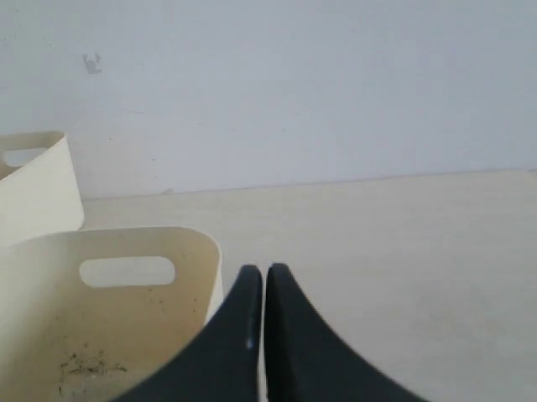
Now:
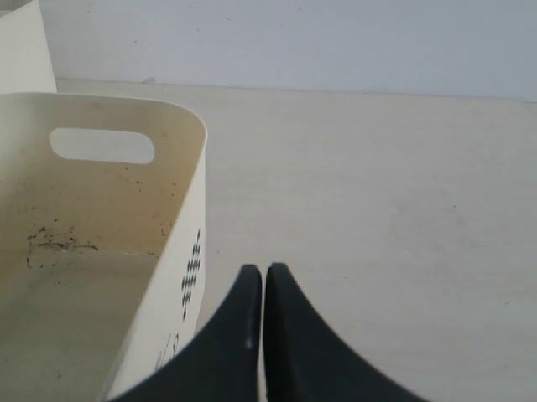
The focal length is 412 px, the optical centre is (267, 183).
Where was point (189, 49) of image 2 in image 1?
[201, 160]
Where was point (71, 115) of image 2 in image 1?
[99, 247]
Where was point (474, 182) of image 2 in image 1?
[489, 260]
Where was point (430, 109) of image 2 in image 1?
[435, 188]
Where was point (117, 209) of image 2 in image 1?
[142, 329]
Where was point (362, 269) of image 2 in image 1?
[388, 366]
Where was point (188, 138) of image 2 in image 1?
[204, 258]
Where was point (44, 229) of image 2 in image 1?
[74, 355]
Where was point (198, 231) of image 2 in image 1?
hidden
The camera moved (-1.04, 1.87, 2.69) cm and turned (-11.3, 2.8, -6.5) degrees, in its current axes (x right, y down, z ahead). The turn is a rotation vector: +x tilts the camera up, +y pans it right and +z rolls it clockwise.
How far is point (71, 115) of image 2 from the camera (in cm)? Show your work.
Same point in image 1: (99, 247)
Lens distortion: small
With the camera's turn undone = (99, 247) rotated by (11.3, -2.8, 6.5) degrees = (75, 145)
Disparity in y = 145 - 115 = 30 px
Pixels from centre = 145 - 183 = -38 px
Depth = (focal length * move down - pixels from centre * move ahead) / disparity = (412 * 1.87 - (-38) * 2.69) / 30 = (770.44 - (-102.22)) / 30 = 872.66 / 30 = 29.1 cm
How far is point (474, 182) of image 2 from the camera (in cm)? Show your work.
Same point in image 1: (489, 260)
Lens distortion: small
With the camera's turn undone = (489, 260) rotated by (11.3, -2.8, 6.5) degrees = (454, 199)
Disparity in x = 454 - 474 = -20 px
Pixels from centre = 454 - 267 = 187 px
Depth = (focal length * move right - pixels from centre * move ahead) / disparity = (412 * (-1.04) - 187 * 2.69) / (-20) = (-428.48 - 503.03) / (-20) = -931.51 / (-20) = 46.6 cm
